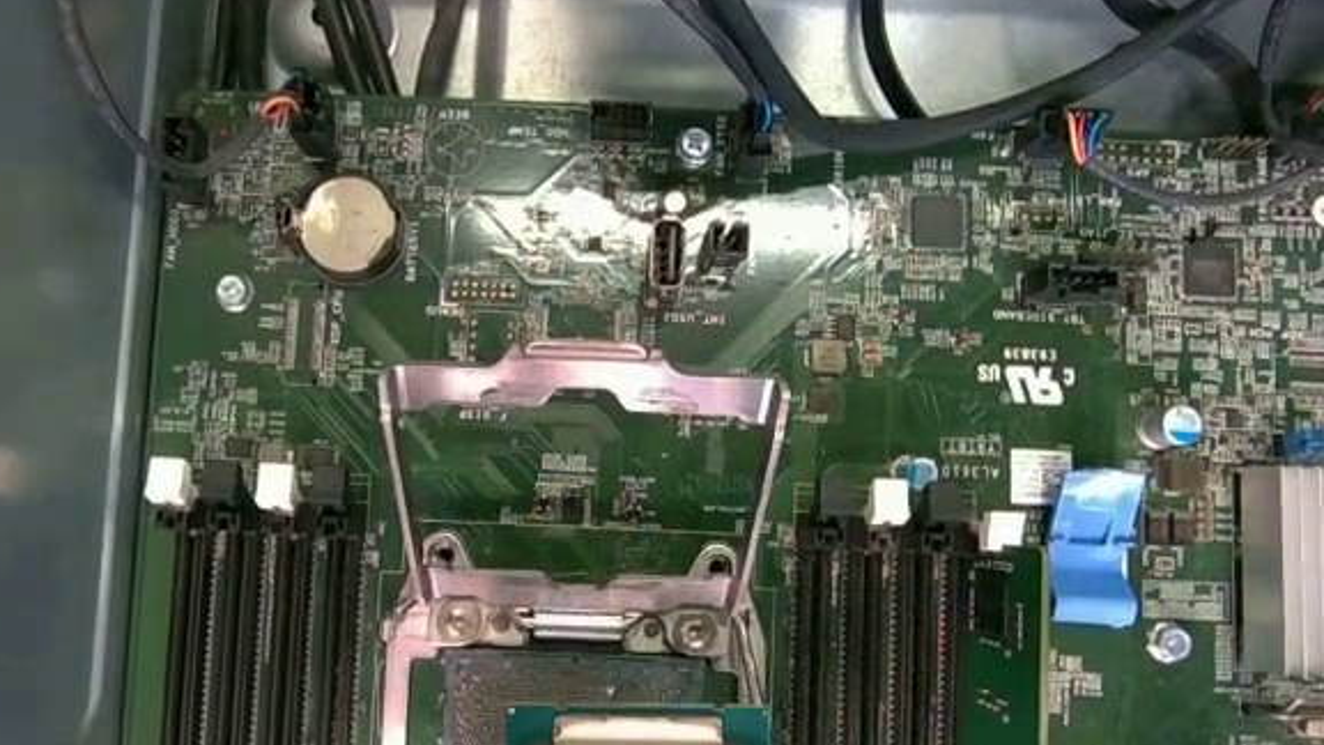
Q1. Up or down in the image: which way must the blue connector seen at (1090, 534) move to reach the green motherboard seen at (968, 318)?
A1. Up

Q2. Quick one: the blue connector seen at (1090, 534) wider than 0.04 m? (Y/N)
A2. N

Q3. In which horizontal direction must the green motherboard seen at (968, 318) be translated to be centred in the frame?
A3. Left

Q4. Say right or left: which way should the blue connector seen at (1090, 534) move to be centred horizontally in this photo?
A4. Left

